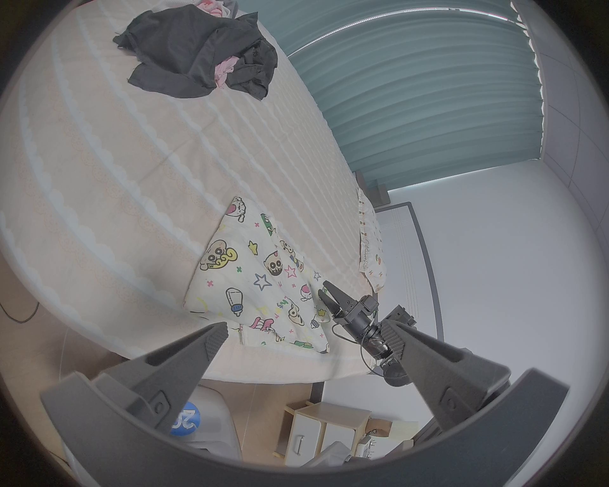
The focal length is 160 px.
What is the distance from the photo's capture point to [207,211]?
22.5cm

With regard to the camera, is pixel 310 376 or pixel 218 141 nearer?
pixel 218 141

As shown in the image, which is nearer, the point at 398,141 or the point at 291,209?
the point at 291,209

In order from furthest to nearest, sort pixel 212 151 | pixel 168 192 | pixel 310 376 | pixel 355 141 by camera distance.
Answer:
pixel 355 141, pixel 310 376, pixel 212 151, pixel 168 192

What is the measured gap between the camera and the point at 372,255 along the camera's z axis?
3.037ft

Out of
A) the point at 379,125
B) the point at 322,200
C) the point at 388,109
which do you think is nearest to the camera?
the point at 322,200

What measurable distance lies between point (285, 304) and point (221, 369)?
142 millimetres

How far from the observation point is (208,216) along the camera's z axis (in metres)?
0.224

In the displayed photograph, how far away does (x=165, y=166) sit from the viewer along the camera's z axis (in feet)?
0.563

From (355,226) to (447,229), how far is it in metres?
0.909

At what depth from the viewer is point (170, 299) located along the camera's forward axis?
0.158m

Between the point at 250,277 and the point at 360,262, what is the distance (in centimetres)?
80.9

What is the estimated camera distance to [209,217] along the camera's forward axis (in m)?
0.227

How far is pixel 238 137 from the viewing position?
0.300 metres

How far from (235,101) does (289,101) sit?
0.381m

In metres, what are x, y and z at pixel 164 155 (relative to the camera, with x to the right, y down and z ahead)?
(-0.195, -0.124, 0.170)

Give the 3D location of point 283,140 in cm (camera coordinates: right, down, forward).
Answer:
(-6.1, -31.8, 45.5)

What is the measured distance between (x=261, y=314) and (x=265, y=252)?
0.310ft

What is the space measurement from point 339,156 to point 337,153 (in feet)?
0.190

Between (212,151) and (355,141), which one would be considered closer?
(212,151)

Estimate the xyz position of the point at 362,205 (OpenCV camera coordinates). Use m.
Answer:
(0.451, -0.293, 1.195)

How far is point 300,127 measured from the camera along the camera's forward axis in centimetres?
59.4

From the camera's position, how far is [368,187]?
1803mm
